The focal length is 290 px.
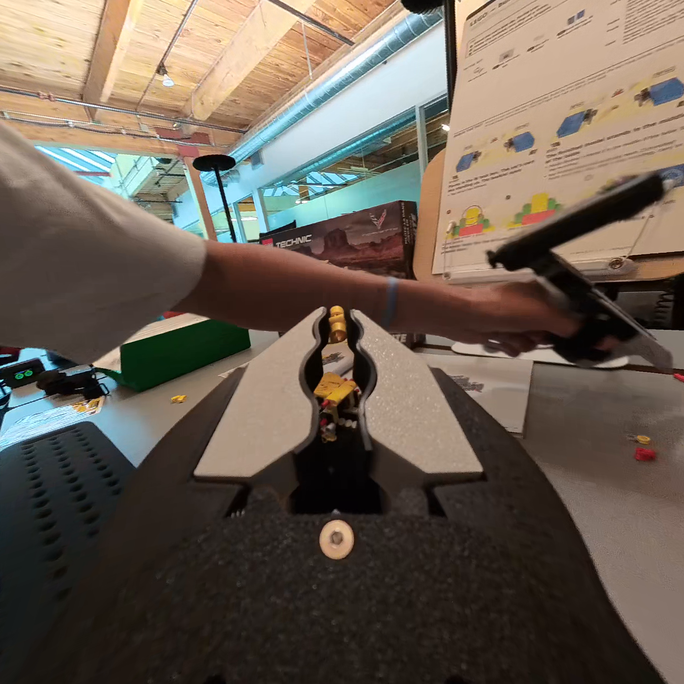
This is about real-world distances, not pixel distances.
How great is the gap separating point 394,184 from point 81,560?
183.69 inches

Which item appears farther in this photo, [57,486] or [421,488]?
[57,486]

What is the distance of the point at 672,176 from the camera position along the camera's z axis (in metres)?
0.30

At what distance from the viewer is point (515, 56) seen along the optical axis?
42.1 centimetres

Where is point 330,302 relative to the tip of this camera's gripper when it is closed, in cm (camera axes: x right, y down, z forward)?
(-1.2, -2.8, 16.3)

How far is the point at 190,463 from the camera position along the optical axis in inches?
2.60

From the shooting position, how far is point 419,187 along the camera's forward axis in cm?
385.8

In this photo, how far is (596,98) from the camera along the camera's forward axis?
348 mm

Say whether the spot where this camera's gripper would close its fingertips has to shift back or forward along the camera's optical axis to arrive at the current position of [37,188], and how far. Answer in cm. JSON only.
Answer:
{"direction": "forward", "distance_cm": 3.1}

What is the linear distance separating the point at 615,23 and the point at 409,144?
14.094 feet

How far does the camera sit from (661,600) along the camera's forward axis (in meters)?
0.15

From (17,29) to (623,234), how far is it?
5.15 m

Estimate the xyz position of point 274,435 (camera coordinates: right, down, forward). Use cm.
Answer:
(-1.7, 2.4, 7.2)

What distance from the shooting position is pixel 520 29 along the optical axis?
421 millimetres

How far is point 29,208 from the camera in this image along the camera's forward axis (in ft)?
0.59

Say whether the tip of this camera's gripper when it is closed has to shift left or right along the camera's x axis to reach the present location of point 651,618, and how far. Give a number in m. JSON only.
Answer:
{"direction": "right", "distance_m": 0.154}

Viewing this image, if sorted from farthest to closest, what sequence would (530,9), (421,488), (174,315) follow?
(174,315)
(530,9)
(421,488)

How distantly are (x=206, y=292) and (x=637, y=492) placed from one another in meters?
0.41

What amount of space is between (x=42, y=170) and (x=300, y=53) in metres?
5.15

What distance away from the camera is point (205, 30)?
125.22 inches

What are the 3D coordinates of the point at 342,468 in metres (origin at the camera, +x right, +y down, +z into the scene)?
(0.001, 0.119, 0.271)

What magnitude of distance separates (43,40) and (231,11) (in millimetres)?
1929

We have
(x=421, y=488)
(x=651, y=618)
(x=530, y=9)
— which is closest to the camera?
(x=421, y=488)

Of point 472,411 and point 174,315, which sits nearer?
point 472,411

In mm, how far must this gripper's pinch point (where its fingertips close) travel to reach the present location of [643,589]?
220

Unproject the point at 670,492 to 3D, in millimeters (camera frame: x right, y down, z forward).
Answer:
(230, 105, 201)
